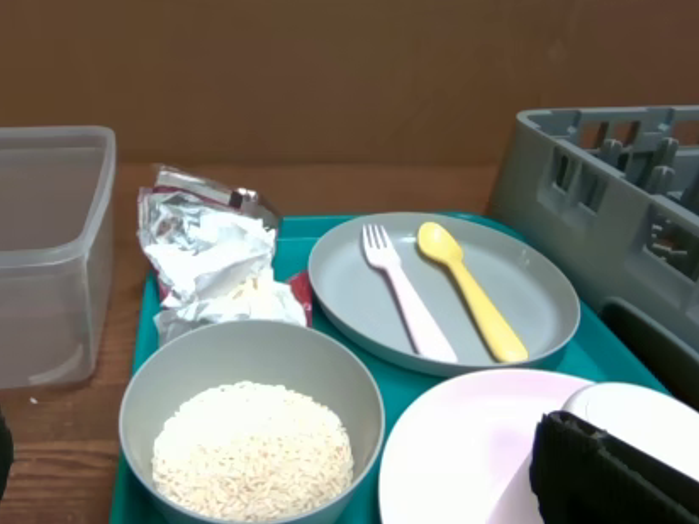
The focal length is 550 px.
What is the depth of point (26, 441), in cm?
28.8
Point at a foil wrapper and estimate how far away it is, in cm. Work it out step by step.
Location: (206, 236)
Endpoints: (152, 262), (275, 238)
Size in the image = √((275 − 152)² + (262 − 238)²) = 125 px
Physical size ≈ 8.6 cm
Distance = focal length × physical size / size in the image = 550 × 8.6 / 125 = 37.8 cm
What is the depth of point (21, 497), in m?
0.261
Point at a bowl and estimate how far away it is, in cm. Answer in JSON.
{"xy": [258, 351], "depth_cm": 30.3}
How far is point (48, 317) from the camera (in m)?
0.288
